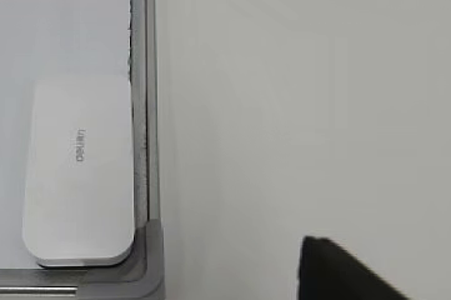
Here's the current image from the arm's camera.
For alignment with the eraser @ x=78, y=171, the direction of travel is left.
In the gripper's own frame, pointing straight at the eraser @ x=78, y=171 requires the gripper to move down.
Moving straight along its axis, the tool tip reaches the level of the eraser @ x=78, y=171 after 8.7 inches.
